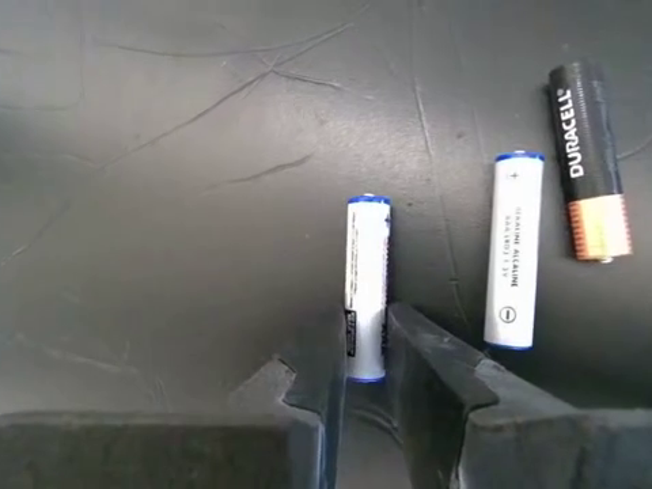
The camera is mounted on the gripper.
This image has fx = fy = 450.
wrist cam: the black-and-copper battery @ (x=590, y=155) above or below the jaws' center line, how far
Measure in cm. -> Up by 4.0 centimetres.
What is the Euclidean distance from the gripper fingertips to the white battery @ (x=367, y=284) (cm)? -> Approximately 1.0 centimetres.
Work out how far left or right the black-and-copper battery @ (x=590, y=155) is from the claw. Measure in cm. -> Right by 4.9 centimetres.
